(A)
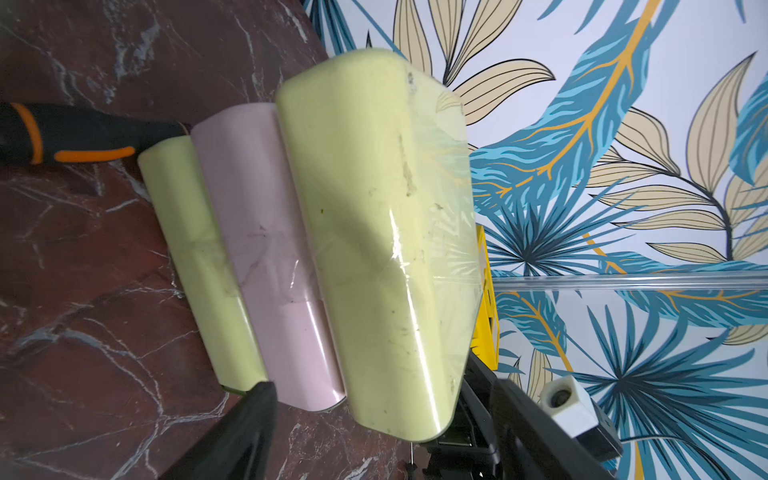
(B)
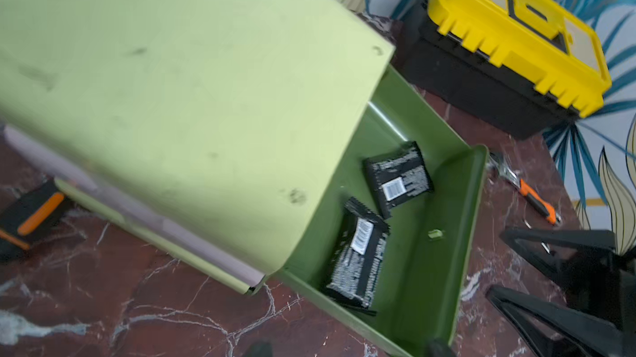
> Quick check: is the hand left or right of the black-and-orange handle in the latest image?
right
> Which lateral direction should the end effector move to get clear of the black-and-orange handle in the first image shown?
right
